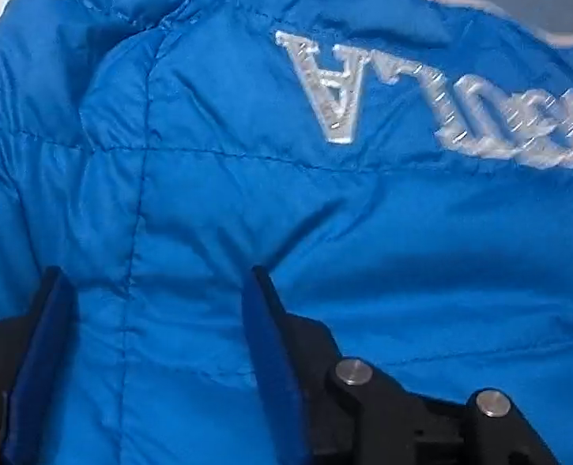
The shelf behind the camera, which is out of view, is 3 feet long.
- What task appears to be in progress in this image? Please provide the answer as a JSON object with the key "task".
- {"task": "handling or folding a garment"}
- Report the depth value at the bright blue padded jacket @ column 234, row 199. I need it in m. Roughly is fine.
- approximately 0.14 meters
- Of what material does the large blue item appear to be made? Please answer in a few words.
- Smooth, shiny synthetic fabric
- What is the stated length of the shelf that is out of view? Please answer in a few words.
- 3 feet
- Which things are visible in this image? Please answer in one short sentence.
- The image shows a blue quilted garment with silvery-white lettering and the black and blue fingers of a gripper.
